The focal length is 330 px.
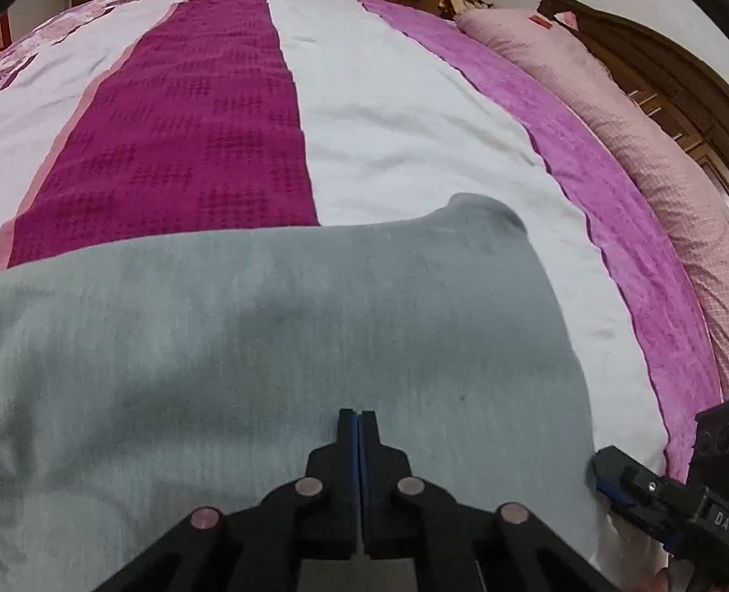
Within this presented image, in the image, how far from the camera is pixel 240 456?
0.098 metres

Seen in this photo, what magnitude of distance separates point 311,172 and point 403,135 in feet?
0.332

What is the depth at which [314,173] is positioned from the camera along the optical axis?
193 millimetres

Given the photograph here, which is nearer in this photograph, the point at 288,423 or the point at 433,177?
the point at 288,423

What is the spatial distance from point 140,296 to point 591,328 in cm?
28.7

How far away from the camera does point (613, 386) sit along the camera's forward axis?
19.6cm

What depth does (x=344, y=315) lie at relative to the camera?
134mm

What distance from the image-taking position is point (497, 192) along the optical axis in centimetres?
25.3

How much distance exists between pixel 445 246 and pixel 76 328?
0.590 feet

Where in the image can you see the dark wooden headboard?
(716, 128)

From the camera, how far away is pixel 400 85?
0.312m

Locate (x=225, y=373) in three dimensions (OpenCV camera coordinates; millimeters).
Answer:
(-50, 27, 110)

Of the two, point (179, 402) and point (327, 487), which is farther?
point (179, 402)

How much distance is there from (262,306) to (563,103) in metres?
0.910

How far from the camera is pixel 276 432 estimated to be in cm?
10.6

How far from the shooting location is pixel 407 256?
0.527 feet

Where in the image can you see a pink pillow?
(651, 144)

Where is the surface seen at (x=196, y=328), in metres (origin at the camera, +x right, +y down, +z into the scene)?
(-0.063, 0.011, 0.113)

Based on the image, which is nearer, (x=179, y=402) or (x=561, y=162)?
(x=179, y=402)
